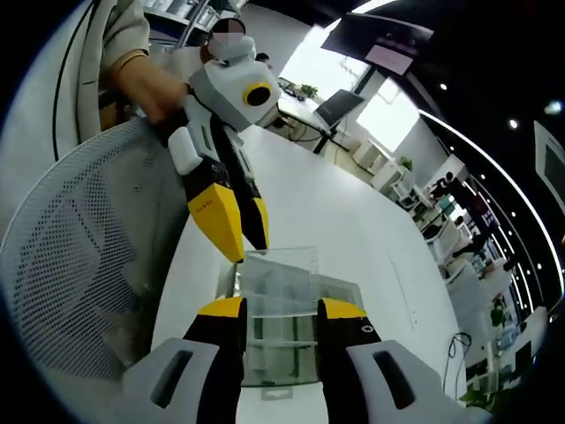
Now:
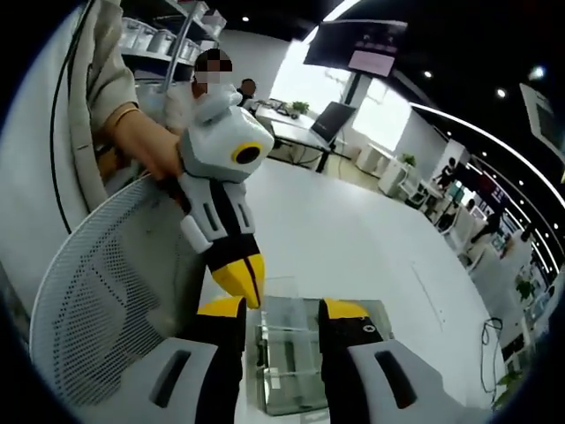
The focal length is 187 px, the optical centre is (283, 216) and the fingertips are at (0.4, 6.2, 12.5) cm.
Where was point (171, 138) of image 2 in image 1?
[177, 81]
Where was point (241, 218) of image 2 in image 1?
[242, 161]
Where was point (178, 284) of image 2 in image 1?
[157, 241]
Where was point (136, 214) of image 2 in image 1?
[127, 154]
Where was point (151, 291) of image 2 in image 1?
[129, 243]
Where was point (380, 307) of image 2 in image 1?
[356, 290]
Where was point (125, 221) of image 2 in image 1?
[114, 158]
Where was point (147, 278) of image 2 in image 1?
[127, 228]
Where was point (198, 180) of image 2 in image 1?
[201, 107]
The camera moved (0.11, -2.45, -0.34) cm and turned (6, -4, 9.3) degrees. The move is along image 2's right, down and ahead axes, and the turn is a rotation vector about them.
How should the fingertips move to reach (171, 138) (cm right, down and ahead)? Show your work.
Match in image 1: (177, 81)
Lens distortion: too large to triangulate
Depth ~ 15.9 cm
Right of the camera ~ -11.7 cm
Down from the camera ~ -8.2 cm
Offset = (right, down, depth) - fingertips = (-11.7, -8.2, 15.9) - (0.4, 6.2, 12.5) = (-12.1, -14.4, 3.4) cm
Is that point where the fingertips would close? no
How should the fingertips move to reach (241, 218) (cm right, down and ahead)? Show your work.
Match in image 1: (242, 161)
Lens distortion: too large to triangulate
Depth ~ 18.4 cm
Right of the camera = (x - centre x) * depth / focal length = (241 - 283) * 18.4 / 187 = -4.1 cm
Down from the camera = (y - centre y) * depth / focal length = (218 - 216) * 18.4 / 187 = 0.2 cm
Offset = (right, down, depth) - fingertips = (-4.1, 0.2, 18.4) - (0.4, 6.2, 12.5) = (-4.5, -6.0, 5.9) cm
Is that point where the fingertips would close? no
